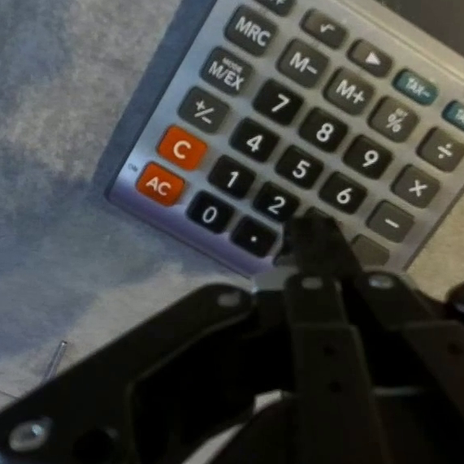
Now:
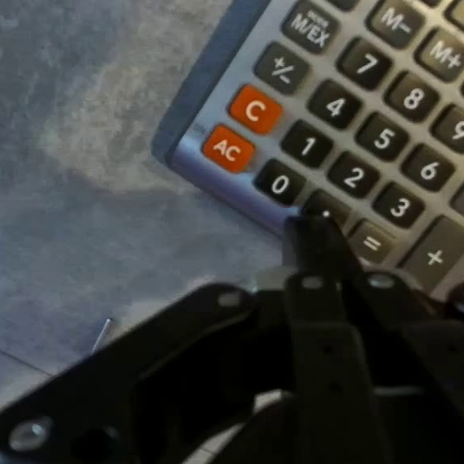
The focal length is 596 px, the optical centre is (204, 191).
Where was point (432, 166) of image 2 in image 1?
[346, 191]
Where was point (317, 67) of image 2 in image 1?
[235, 107]
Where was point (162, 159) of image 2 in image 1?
[103, 194]
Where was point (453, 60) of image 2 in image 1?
[358, 96]
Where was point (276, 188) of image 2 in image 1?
[206, 218]
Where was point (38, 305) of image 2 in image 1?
out of view
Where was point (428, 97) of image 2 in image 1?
[338, 130]
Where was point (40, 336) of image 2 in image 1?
[0, 361]
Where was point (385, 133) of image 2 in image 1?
[302, 164]
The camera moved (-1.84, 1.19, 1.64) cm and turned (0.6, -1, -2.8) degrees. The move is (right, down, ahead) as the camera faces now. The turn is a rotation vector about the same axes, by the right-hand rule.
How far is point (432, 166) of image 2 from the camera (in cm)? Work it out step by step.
Match in image 1: (346, 191)
Lens distortion: small
Corrected for the turn = (346, 191) rotated by (-0.6, 1, 2.8) degrees = (357, 204)
Disparity in x = 357 - 432 = -75 px
Pixels from centre = 357 - 204 = 153 px
Depth = (focal length · move right - pixels from centre · move ahead) / disparity = (596 · (-1.84) - 153 · 1.64) / (-75) = (-1096.64 - 250.92) / (-75) = -1347.56 / (-75) = 18.0 cm
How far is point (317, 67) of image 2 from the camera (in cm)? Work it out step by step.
Match in image 1: (235, 107)
Lens distortion: small
Corrected for the turn = (235, 107) rotated by (-0.6, 1, 2.8) degrees = (249, 115)
Disparity in x = 249 - 317 = -68 px
Pixels from centre = 249 - 204 = 45 px
Depth = (focal length · move right - pixels from centre · move ahead) / disparity = (596 · (-1.84) - 45 · 1.64) / (-68) = (-1096.64 - 73.8) / (-68) = -1170.44 / (-68) = 17.2 cm
